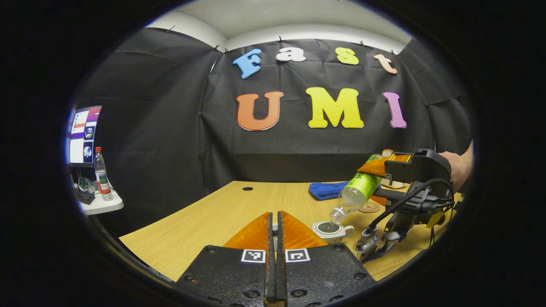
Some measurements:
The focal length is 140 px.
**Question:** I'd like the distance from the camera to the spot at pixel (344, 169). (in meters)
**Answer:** 0.663

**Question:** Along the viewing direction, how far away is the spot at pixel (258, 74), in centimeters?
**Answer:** 78.6

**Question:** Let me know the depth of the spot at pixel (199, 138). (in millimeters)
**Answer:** 776

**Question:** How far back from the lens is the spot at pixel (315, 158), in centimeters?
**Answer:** 68.7

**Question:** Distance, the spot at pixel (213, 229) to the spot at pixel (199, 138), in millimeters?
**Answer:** 698

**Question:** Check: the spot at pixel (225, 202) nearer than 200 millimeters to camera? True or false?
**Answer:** False

